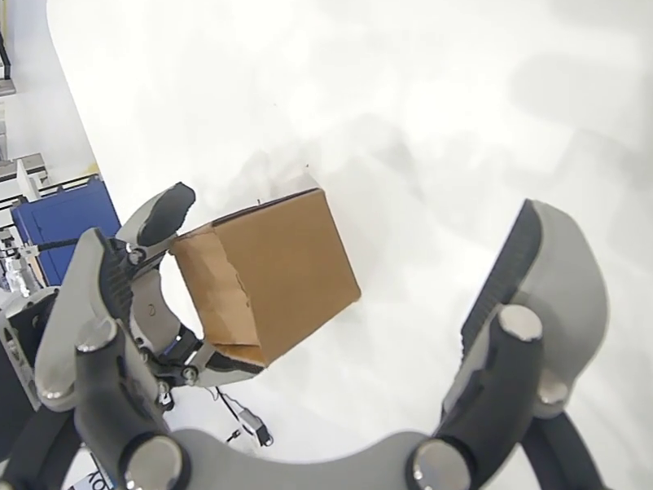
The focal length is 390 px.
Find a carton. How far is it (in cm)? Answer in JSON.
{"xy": [275, 280], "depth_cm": 22.9}
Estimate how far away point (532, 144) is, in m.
0.154
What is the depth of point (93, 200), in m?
1.269
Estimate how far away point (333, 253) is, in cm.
25.2
